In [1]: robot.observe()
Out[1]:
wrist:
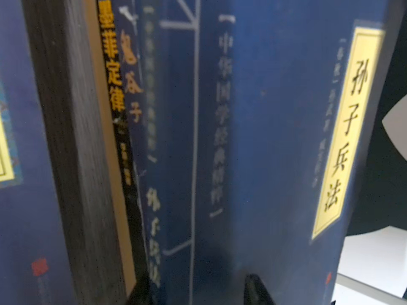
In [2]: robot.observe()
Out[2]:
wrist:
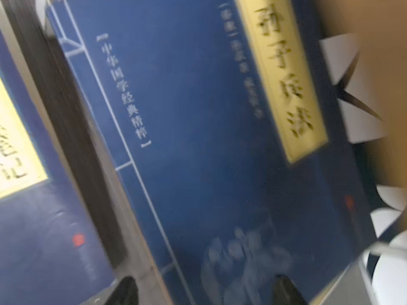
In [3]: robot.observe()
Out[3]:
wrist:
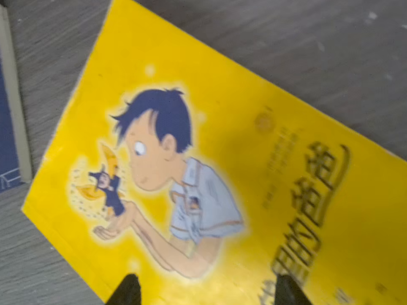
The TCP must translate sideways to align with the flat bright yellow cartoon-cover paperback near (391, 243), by 7.6 centimetres to the right.
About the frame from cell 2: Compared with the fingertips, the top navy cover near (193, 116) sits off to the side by 0.6 centimetres to the left.
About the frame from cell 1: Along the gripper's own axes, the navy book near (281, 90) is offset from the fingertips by 2.4 centimetres to the right, 5.7 centimetres up and 2.3 centimetres forward.
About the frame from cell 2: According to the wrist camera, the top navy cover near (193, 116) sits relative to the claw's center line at 3.0 centimetres up.
